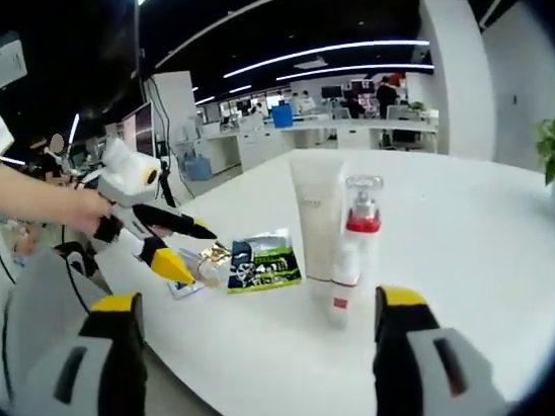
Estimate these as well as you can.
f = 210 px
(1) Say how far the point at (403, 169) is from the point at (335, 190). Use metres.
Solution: 0.655
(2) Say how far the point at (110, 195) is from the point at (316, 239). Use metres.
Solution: 0.255
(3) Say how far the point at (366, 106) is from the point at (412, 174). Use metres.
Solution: 4.053
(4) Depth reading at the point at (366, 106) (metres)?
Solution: 3.860
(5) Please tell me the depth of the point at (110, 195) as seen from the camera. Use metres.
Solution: 0.200
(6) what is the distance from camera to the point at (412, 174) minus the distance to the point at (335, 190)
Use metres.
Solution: 0.427
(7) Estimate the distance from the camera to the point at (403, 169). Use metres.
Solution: 0.696
